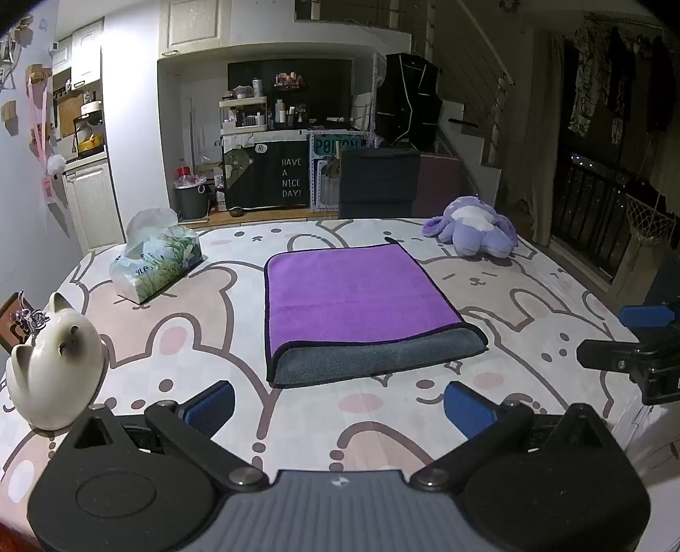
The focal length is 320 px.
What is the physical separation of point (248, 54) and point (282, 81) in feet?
1.332

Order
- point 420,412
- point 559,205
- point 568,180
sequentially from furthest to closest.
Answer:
point 559,205 → point 568,180 → point 420,412

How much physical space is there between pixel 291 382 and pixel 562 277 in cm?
66.6

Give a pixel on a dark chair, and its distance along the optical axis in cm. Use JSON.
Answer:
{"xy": [378, 183], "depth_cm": 135.4}

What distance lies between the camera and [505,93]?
1.845 meters

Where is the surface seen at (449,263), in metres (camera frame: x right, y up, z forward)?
(0.231, 0.098, 0.636)

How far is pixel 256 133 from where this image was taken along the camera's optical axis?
1.898 meters

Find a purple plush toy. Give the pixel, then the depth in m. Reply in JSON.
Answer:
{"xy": [472, 234], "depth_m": 0.633}

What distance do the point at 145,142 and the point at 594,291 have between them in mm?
3600

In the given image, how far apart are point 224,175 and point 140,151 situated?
65.8 cm

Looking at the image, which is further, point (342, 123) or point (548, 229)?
point (548, 229)

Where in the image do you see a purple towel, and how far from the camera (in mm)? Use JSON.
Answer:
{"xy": [357, 293], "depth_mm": 520}

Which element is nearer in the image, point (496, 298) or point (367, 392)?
point (367, 392)

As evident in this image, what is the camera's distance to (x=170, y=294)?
0.510m

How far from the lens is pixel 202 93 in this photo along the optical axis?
74.11 inches

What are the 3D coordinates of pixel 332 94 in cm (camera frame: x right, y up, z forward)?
(-5.4, 170.2, 208.7)

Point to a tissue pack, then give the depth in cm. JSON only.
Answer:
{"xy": [157, 263], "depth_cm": 48.7}

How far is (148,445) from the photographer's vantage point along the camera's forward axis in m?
0.081

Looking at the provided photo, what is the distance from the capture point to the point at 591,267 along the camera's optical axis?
2.179 meters

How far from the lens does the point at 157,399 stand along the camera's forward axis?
33.3cm

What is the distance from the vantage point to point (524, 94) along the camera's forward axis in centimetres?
210.7

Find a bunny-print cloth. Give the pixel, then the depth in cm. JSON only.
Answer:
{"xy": [191, 340], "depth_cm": 42.2}

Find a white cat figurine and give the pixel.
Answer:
(55, 374)
